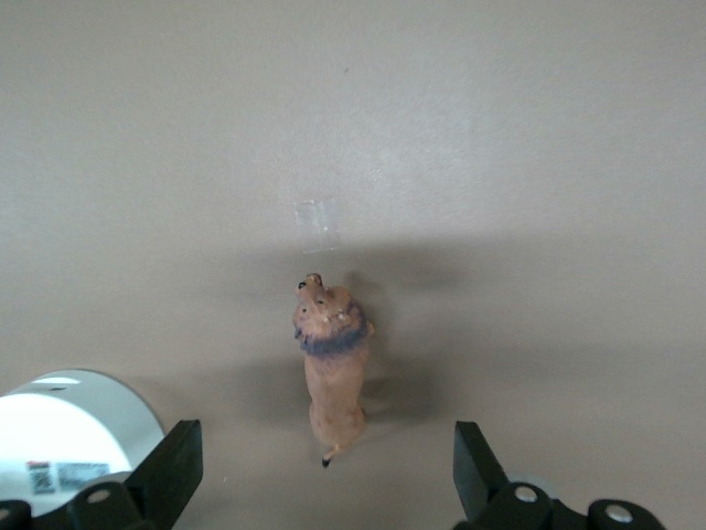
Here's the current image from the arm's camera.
Input: In the wrist cam view, is the lion statue up or down from where the gripper points, and by how much? Round it.
Output: Up: 1 cm
Input: How far does the hand need to go straight ahead to be even with the lion statue? Round it.
Output: 5 cm
